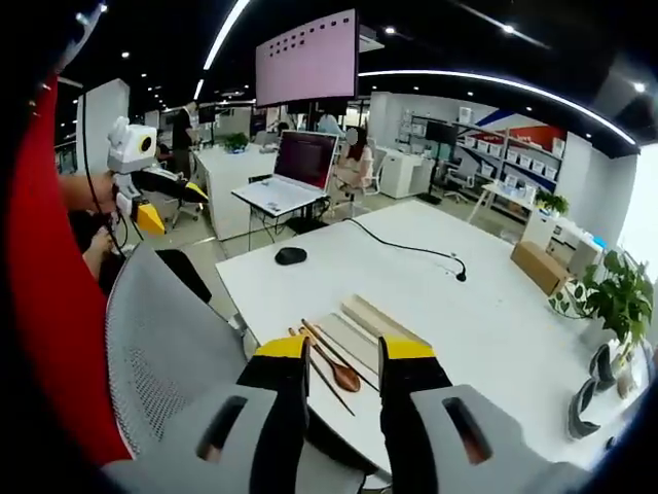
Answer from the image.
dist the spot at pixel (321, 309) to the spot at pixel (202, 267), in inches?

~67.1 in

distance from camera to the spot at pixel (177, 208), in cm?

~234.9 cm

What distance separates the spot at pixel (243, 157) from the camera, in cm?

~239.8 cm

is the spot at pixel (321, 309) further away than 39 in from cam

No

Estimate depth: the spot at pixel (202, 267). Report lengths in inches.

~66.7 in

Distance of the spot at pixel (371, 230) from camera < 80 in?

Yes

